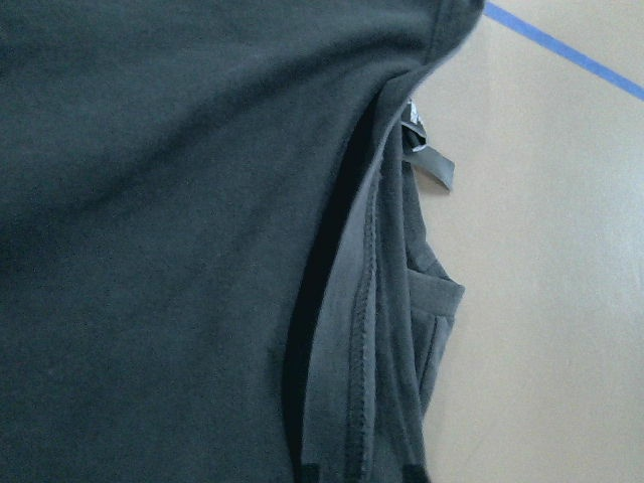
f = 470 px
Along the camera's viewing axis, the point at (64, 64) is 15.1 centimeters out.
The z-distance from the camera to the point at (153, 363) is 15.1 centimeters.
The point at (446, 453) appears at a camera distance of 21.0 centimeters.
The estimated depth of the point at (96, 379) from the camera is 14.3 centimeters.
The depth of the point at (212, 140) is 17.0 centimeters.
